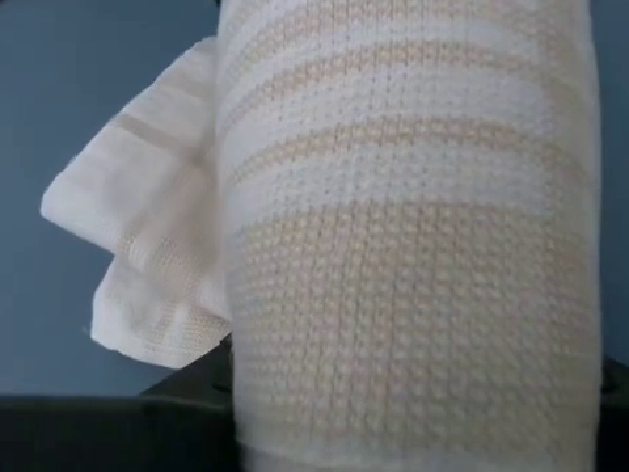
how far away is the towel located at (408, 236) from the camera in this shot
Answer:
5.7 centimetres
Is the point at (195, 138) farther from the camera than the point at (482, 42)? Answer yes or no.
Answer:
yes
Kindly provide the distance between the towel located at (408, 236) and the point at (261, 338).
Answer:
2.6 centimetres
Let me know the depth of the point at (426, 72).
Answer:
6.1 centimetres
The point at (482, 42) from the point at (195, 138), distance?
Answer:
11.5 centimetres
